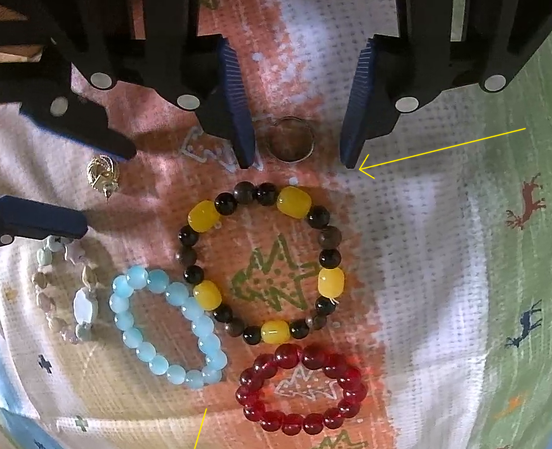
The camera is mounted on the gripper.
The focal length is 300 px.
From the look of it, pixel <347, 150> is eleven centimetres from the camera.
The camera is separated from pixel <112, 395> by sixteen centimetres.
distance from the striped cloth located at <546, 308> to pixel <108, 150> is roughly twenty-six centimetres
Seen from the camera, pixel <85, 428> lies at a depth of seventeen centimetres.
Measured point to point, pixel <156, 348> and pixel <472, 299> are seventeen centimetres apart.
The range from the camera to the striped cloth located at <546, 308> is thirteen centimetres.
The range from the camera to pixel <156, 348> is fifteen centimetres.
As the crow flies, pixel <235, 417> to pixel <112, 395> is nine centimetres.
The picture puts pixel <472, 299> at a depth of thirteen centimetres.
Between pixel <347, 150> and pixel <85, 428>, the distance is twenty-eight centimetres.
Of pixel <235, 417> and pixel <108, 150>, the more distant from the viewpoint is pixel <235, 417>.
